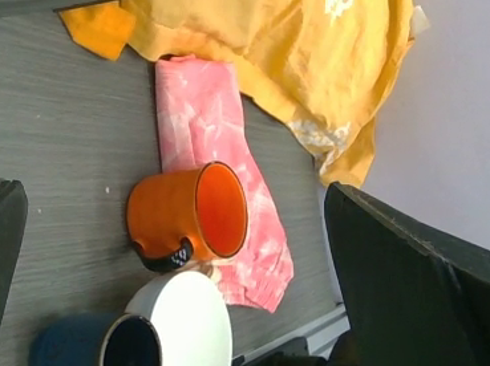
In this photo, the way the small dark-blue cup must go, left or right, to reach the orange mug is right.
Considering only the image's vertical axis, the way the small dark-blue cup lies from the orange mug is down.
